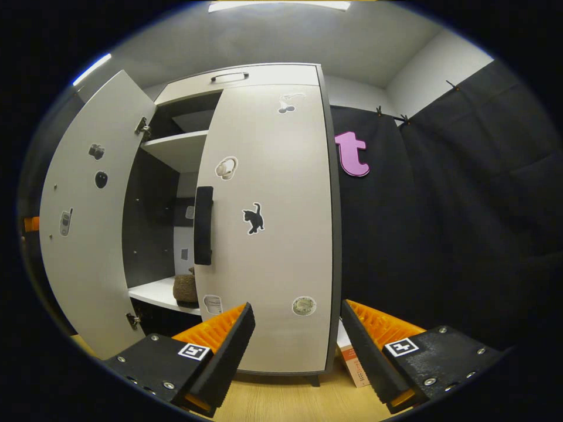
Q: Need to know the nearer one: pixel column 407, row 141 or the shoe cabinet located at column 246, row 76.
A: The shoe cabinet located at column 246, row 76.
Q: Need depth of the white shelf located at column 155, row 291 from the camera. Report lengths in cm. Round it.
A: About 37 centimetres.
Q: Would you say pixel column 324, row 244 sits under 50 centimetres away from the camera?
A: Yep.
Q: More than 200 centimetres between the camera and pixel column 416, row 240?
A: Nope.
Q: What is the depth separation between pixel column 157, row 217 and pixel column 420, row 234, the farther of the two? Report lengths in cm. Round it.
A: About 18 centimetres.
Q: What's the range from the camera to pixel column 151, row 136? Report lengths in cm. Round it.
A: About 41 centimetres.
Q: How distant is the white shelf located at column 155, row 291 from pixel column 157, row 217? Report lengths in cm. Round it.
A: About 27 centimetres.
